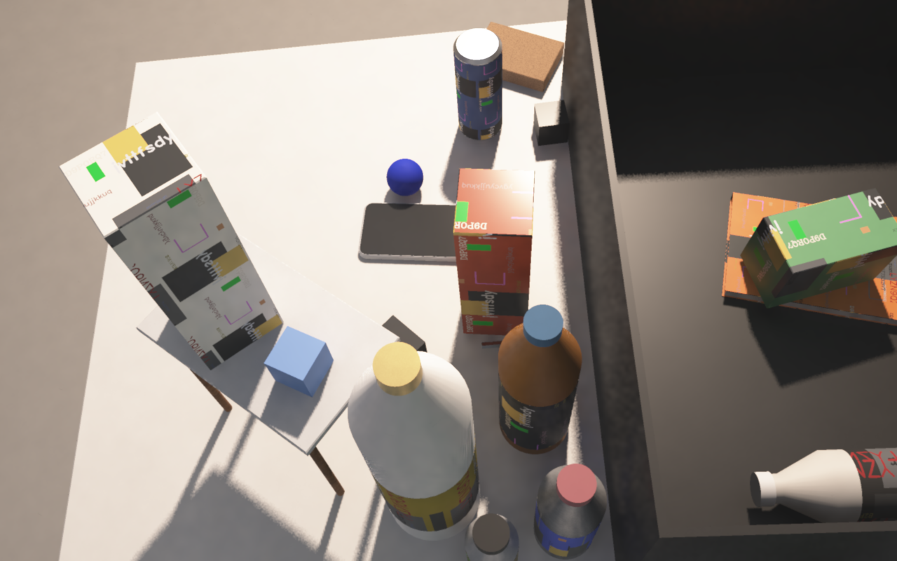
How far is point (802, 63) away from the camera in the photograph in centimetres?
98.8

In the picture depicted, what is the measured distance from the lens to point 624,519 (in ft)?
2.219

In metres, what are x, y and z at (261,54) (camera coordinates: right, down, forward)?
(-0.246, -0.297, 1.071)

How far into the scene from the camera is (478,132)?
962 millimetres

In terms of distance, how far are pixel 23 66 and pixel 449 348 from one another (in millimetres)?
2037

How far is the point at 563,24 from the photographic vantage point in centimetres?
106.4

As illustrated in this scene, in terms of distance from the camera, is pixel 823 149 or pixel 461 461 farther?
pixel 823 149

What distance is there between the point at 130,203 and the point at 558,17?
200.8cm

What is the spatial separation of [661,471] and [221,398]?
43.1 centimetres

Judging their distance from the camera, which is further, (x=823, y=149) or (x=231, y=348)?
(x=823, y=149)

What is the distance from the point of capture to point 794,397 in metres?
0.798

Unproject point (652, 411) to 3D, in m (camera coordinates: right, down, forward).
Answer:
(0.200, 0.129, 0.799)

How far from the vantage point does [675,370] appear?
819mm

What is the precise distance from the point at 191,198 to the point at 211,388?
1.070ft

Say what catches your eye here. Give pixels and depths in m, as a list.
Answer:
- bottle [834, 486]: 0.693 m
- box [174, 238]: 0.511 m

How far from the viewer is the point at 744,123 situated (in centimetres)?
96.5

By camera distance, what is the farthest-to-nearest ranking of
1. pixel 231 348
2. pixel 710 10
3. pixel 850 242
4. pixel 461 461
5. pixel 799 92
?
1. pixel 799 92
2. pixel 710 10
3. pixel 850 242
4. pixel 231 348
5. pixel 461 461

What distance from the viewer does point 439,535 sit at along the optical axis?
0.737 meters
